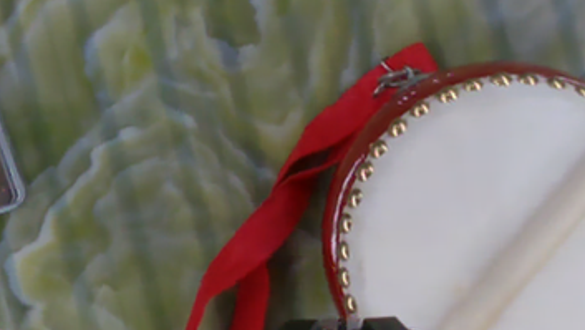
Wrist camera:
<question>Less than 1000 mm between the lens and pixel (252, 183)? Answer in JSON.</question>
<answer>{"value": true}</answer>
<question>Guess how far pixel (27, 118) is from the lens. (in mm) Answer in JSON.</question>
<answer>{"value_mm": 459}</answer>
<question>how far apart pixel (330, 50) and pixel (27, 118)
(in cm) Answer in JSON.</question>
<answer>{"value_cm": 18.5}</answer>
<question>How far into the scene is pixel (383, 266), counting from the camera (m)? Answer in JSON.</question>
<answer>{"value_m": 0.340}</answer>
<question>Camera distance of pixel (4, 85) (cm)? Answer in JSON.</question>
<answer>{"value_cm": 45.9}</answer>
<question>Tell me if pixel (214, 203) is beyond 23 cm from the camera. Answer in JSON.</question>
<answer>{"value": true}</answer>
